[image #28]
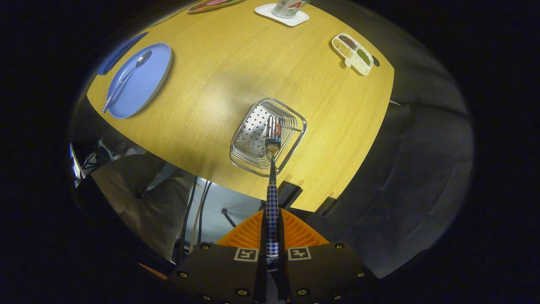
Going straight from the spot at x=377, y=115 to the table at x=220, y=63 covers 459 mm.
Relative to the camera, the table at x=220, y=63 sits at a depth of 192 mm.
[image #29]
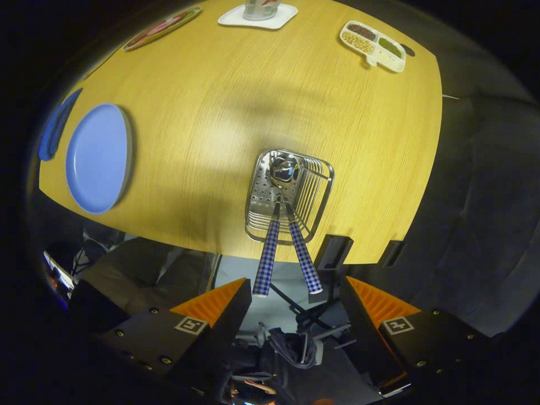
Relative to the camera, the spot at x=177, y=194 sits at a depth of 260 mm.
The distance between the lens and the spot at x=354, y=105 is 233 mm.
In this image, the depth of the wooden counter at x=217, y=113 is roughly 226 mm.
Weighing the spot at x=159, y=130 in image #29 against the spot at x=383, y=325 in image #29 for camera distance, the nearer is the spot at x=383, y=325 in image #29.
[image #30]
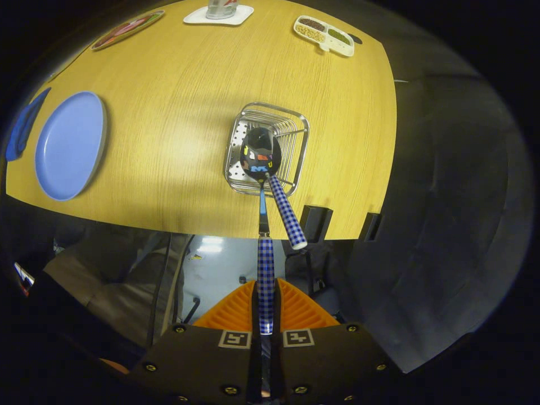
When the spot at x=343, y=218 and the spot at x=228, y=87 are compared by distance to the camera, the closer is the spot at x=228, y=87.
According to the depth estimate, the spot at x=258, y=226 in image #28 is 101 mm from the camera.
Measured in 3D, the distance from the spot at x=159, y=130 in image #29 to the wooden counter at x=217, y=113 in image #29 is 100 mm.
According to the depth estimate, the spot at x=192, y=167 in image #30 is 242 mm from the camera.
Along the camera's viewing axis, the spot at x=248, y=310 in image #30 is 89 mm out.
